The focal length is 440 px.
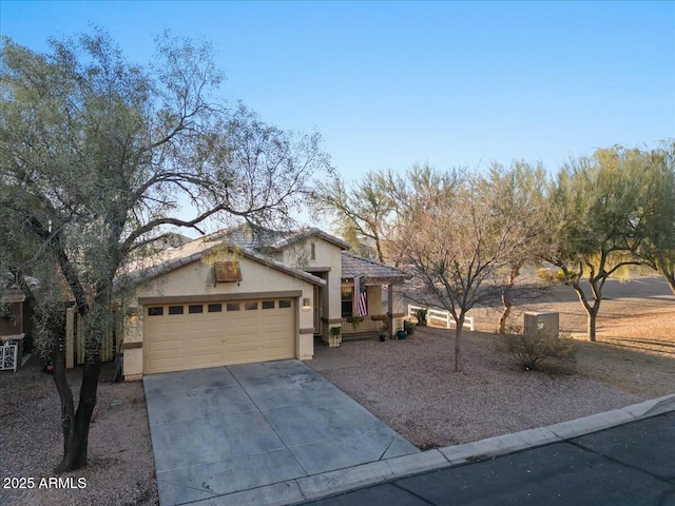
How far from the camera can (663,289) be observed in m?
40.3

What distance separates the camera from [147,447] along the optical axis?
312 inches

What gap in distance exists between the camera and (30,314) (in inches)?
582

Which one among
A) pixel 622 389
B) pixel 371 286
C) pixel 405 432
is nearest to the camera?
pixel 405 432

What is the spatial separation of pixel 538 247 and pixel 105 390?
14.1 metres

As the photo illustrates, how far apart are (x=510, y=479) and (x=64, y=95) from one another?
913 centimetres

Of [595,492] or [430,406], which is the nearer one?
[595,492]

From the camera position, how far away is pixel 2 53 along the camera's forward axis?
6.70m

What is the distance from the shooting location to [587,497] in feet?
20.3

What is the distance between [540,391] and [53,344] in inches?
420

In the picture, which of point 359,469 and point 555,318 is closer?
point 359,469

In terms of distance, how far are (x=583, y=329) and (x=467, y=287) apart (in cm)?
1446

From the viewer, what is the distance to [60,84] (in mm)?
6914

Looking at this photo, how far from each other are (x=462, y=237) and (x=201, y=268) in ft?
25.1

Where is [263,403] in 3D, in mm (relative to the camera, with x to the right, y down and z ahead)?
(-1752, 3542, 10320)

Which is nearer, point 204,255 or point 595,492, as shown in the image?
point 595,492

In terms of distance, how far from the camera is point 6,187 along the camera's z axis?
19.6 feet

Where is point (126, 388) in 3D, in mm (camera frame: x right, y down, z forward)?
(-5519, 3537, 11430)

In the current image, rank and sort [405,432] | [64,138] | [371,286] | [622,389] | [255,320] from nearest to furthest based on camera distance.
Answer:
[64,138], [405,432], [622,389], [255,320], [371,286]

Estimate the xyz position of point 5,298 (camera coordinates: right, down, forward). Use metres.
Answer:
(-4.86, 0.67, 6.42)

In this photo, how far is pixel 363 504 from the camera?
612cm

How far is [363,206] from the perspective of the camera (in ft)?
95.0

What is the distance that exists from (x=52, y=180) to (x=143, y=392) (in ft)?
22.4
